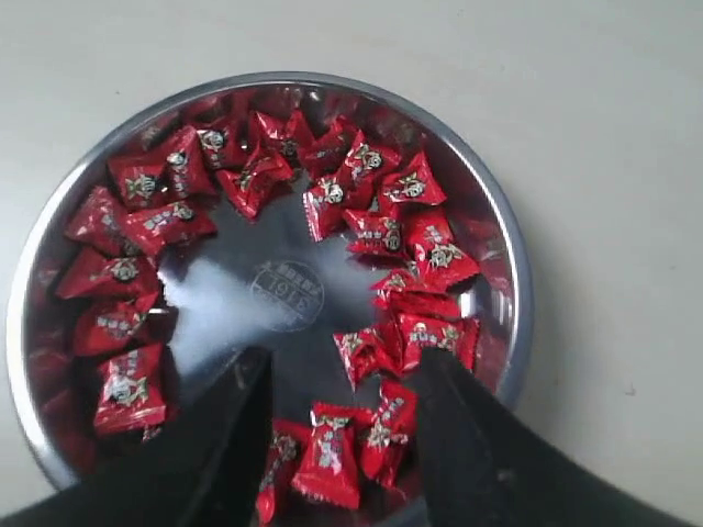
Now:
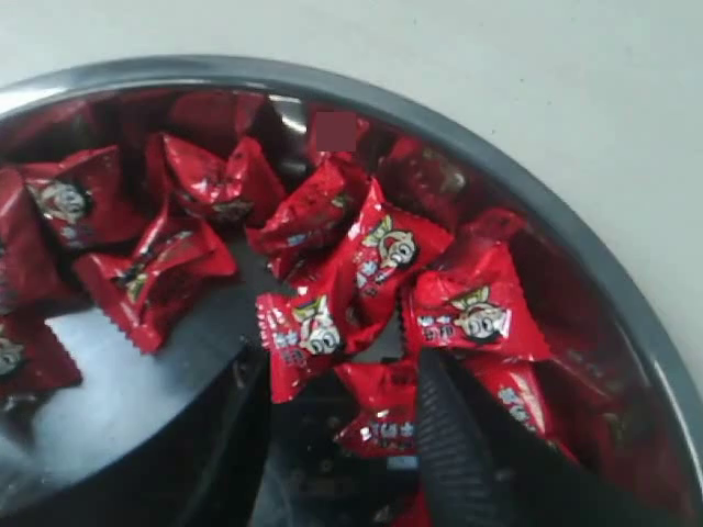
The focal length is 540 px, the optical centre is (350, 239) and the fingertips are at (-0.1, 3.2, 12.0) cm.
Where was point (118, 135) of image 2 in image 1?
[234, 112]
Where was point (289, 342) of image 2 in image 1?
[319, 201]
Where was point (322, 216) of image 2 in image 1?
[333, 144]
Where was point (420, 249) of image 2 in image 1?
[384, 162]
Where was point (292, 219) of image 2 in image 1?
[318, 145]
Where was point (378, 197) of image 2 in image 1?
[361, 136]
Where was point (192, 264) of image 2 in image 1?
[272, 171]
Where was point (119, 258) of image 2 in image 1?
[236, 172]
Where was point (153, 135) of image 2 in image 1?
[251, 111]
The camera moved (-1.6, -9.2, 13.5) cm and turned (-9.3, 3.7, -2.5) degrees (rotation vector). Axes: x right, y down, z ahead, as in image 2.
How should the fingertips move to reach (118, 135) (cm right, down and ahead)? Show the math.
Match in image 1: (234, 112)
Lens distortion: small
Without the rotation = (234, 112) rotated by (9.3, -3.7, 2.5) degrees = (197, 6)
Disparity in y = 6 - 135 = -129 px
Pixels from centre = 6 - 239 = -233 px
Depth = (focal length * move down - pixels from centre * move ahead) / disparity = (540 * (-9.2) - (-233) * 13.5) / (-129) = (-4968 - (-3145.5)) / (-129) = -1822.5 / (-129) = 14.1 cm
Right of the camera = (x - centre x) * depth / focal length = (118 - 350) * 14.1 / 540 = -6.1 cm
Down from the camera = (y - centre y) * depth / focal length = (135 - 239) * 14.1 / 540 = -2.7 cm
Offset = (right, down, depth) - fingertips = (-6.1, -2.7, 14.1) - (-0.1, 3.2, 12.0) = (-6.0, -5.9, 2.1) cm
Between the fingers? no
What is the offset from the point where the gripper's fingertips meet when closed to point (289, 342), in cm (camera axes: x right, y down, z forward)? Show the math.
Match in image 1: (319, 201)
Lens distortion: small
Without the rotation = (319, 201) rotated by (9.3, -3.7, 2.5) degrees = (286, 108)
Disparity in y = 108 - 342 = -234 px
Pixels from centre = 108 - 239 = -131 px
Depth = (focal length * move down - pixels from centre * move ahead) / disparity = (540 * (-9.2) - (-131) * 13.5) / (-234) = (-4968 - (-1768.5)) / (-234) = -3199.5 / (-234) = 13.7 cm
Right of the camera = (x - centre x) * depth / focal length = (289 - 350) * 13.7 / 540 = -1.5 cm
Down from the camera = (y - centre y) * depth / focal length = (342 - 239) * 13.7 / 540 = 2.6 cm
Offset = (right, down, depth) - fingertips = (-1.5, 2.6, 13.7) - (-0.1, 3.2, 12.0) = (-1.4, -0.6, 1.7) cm
Between the fingers? no
